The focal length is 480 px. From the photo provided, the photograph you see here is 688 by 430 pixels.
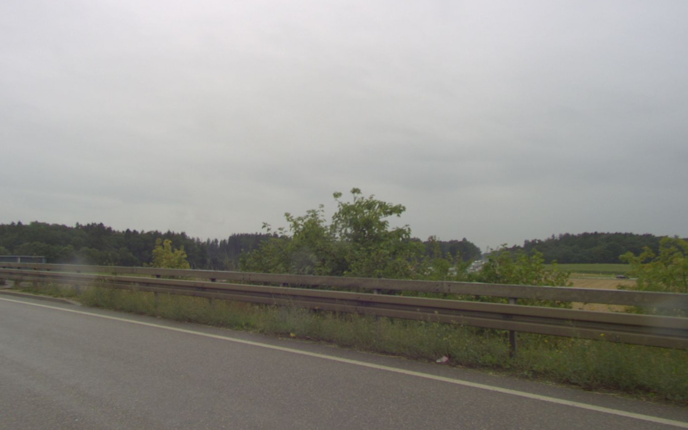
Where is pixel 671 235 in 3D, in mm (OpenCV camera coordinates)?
(5406, 345, 8496)

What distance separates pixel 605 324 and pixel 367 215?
7.67 metres

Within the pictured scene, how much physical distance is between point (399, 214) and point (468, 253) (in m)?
3.36

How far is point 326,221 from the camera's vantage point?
1289 cm

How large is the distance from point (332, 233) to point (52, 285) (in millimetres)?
8165

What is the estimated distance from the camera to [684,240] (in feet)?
25.8

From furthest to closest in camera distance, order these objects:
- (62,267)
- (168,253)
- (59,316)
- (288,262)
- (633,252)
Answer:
(168,253) → (62,267) → (288,262) → (59,316) → (633,252)

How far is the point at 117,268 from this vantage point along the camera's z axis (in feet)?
38.3

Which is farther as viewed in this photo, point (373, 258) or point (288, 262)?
point (288, 262)

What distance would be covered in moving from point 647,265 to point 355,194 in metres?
6.39

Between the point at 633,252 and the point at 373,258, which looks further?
the point at 373,258

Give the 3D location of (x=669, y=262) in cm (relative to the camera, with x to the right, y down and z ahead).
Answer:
(526, 76, 830)

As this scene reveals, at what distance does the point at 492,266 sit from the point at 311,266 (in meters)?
5.41

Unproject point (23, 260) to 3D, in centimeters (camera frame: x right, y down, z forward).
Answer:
(-1224, 168, 1717)

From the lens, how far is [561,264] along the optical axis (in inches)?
361

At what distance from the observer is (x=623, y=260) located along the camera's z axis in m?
9.12

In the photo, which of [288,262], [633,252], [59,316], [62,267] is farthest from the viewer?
[62,267]

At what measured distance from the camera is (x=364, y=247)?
40.5 feet

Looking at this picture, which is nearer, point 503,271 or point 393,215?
point 503,271

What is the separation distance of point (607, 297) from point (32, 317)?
33.7 feet

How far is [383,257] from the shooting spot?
1064 centimetres

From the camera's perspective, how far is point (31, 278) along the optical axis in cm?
1418

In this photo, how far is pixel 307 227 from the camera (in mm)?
12900
